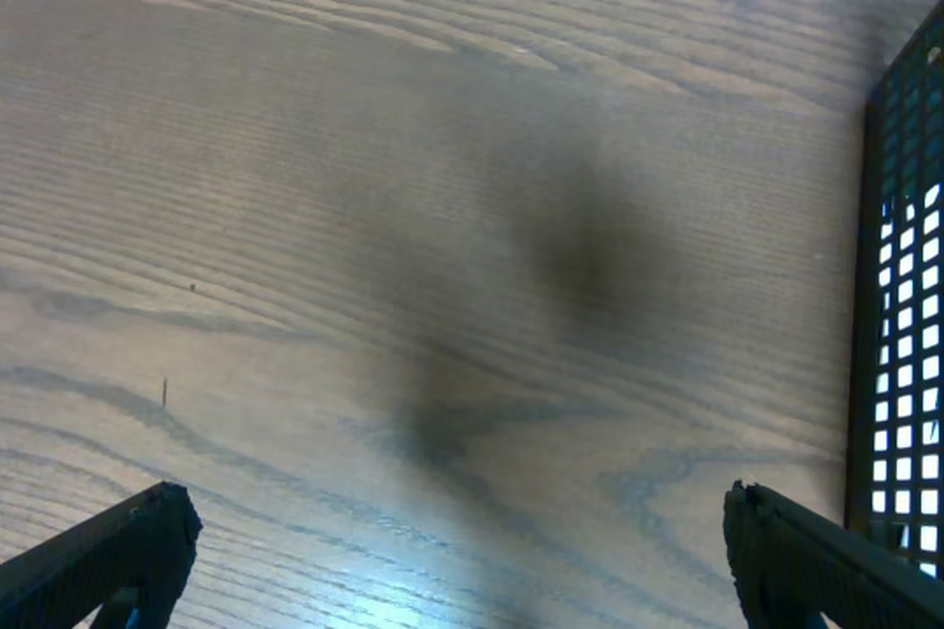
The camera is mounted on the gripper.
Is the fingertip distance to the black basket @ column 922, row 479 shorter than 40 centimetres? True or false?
True
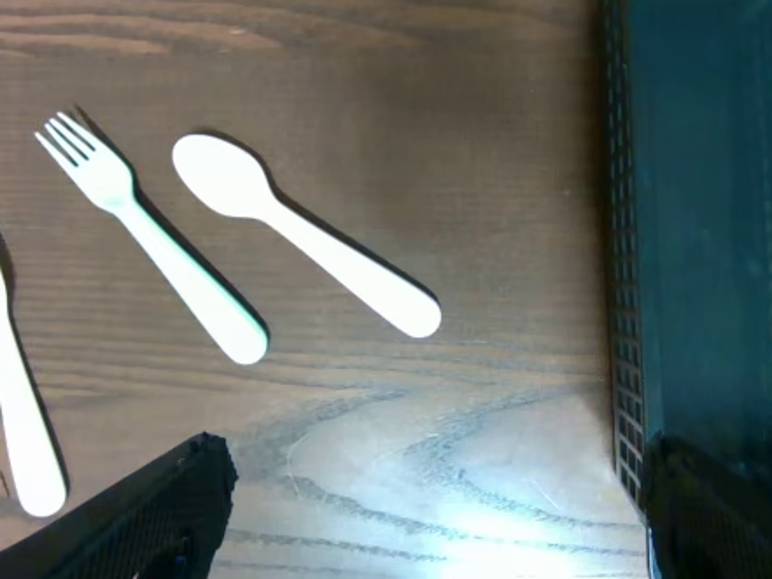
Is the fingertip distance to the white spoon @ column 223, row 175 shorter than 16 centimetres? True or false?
False
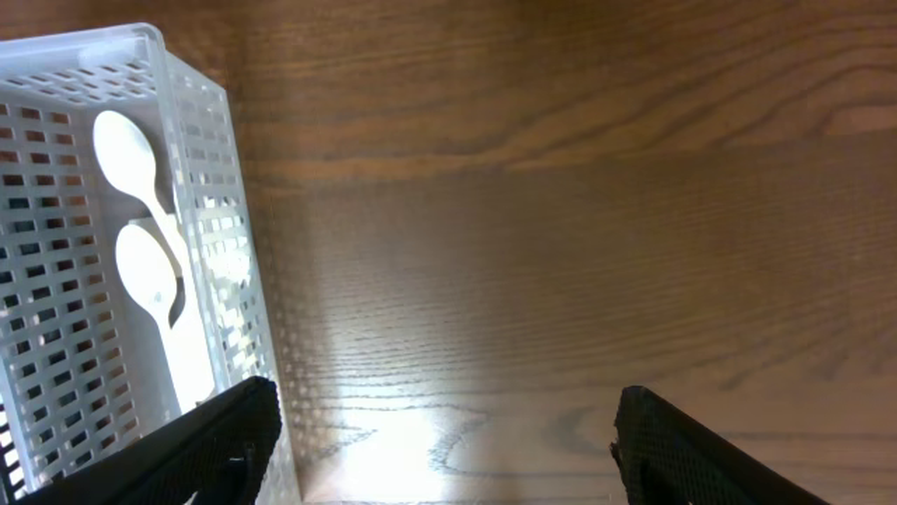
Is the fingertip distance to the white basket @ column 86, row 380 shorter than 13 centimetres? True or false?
False
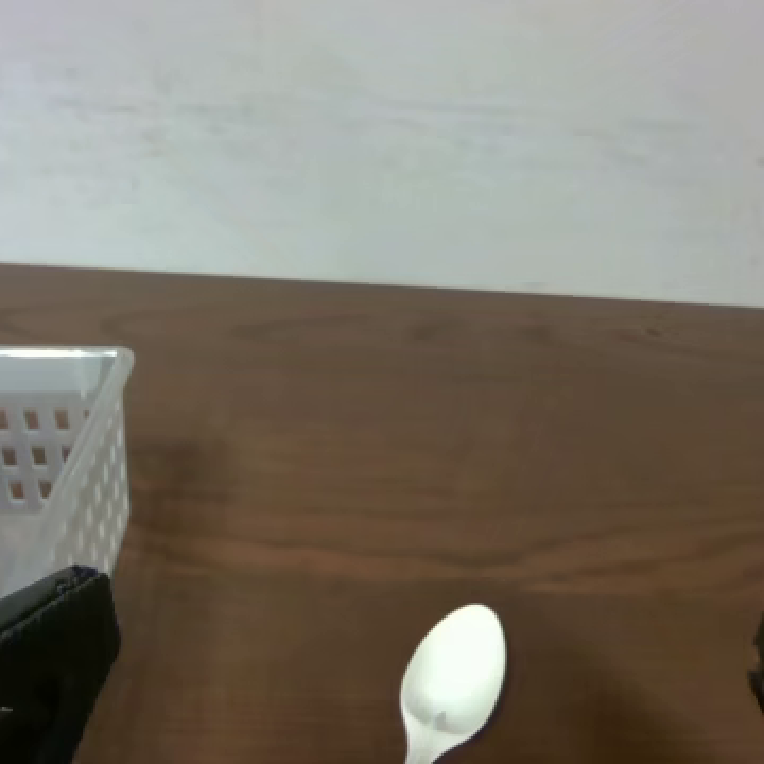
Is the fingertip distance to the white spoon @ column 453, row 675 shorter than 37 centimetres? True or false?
True
